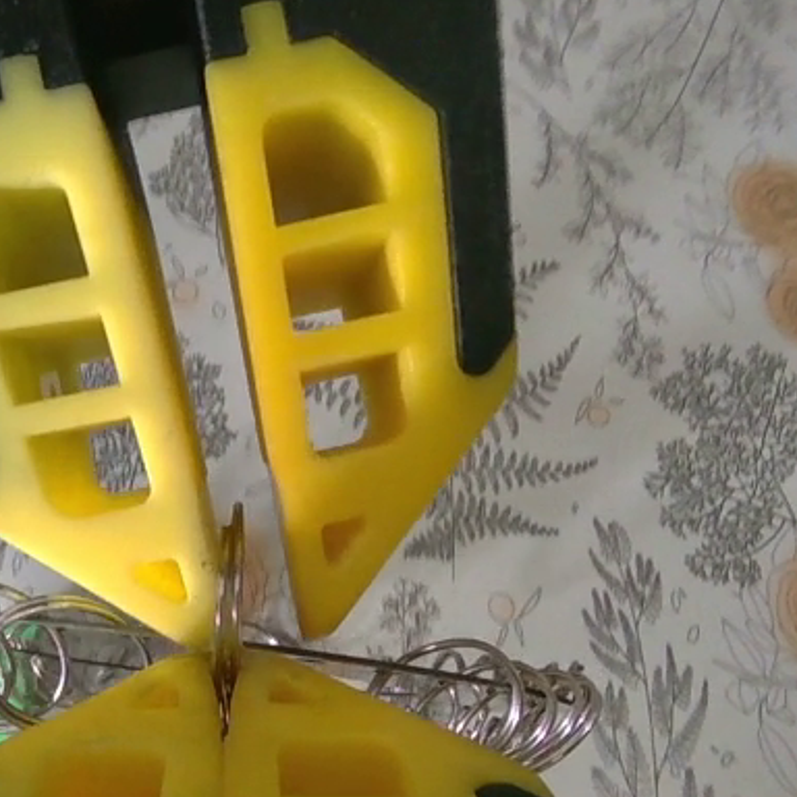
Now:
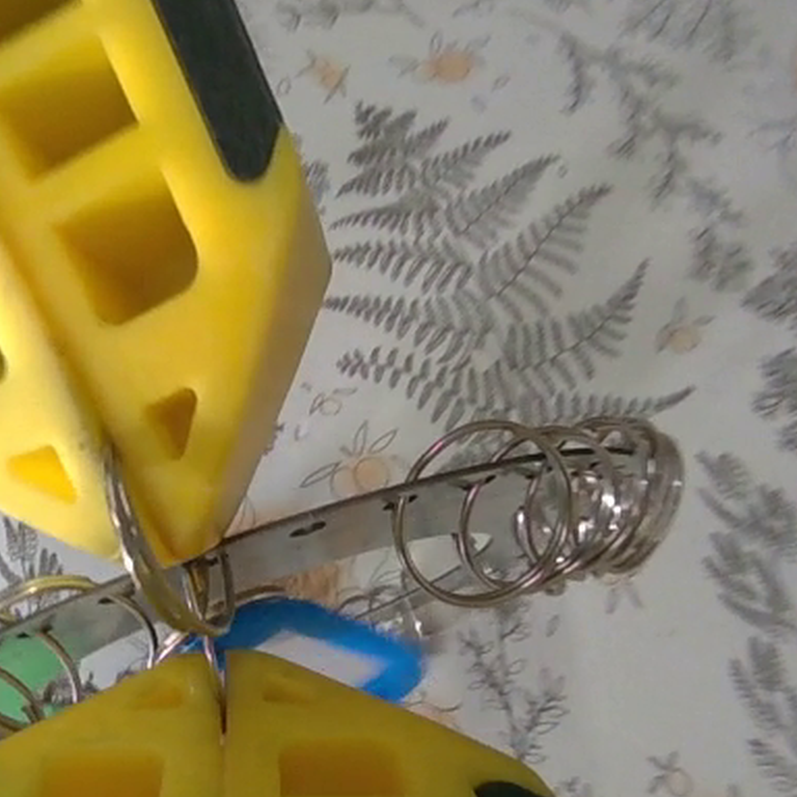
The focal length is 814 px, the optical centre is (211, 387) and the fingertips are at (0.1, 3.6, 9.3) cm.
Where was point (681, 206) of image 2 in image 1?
[616, 294]
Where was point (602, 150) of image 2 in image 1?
[559, 228]
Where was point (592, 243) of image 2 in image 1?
[536, 313]
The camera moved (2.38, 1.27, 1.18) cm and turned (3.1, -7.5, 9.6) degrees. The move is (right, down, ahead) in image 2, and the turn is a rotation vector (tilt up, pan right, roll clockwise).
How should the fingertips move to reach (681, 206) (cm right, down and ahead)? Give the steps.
Match in image 1: (616, 294)
Lens distortion: small
Corrected for the turn = (616, 294) rotated by (-3.1, 7.5, -9.6) degrees = (735, 253)
Disparity in x = 735 - 681 = 54 px
Pixels from centre = 735 - 211 = 524 px
Depth = (focal length * move right - pixels from centre * move ahead) / disparity = (814 * 2.38 - 524 * 1.18) / 54 = (1937.32 - 618.32) / 54 = 1319 / 54 = 24.4 cm
Right of the camera ≈ 14.3 cm
Down from the camera ≈ -5.5 cm
From the fingertips = (right, down, depth) - fingertips = (14.3, -5.5, 24.4) - (0.1, 3.6, 9.3) = (14.2, -9.1, 15.1) cm
Is that point where the fingertips would close? no
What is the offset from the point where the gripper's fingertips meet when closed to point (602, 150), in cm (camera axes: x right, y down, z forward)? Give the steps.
Match in image 1: (559, 228)
Lens distortion: small
Corrected for the turn = (559, 228) rotated by (-3.1, 7.5, -9.6) degrees = (657, 196)
Disparity in x = 657 - 602 = 55 px
Pixels from centre = 657 - 211 = 446 px
Depth = (focal length * move right - pixels from centre * move ahead) / disparity = (814 * 2.38 - 446 * 1.18) / 55 = (1937.32 - 526.28) / 55 = 1411.04 / 55 = 25.7 cm
Right of the camera ≈ 12.5 cm
Down from the camera ≈ -7.5 cm
From the fingertips = (right, down, depth) - fingertips = (12.5, -7.5, 25.7) - (0.1, 3.6, 9.3) = (12.4, -11.1, 16.4) cm
Is that point where the fingertips would close? no
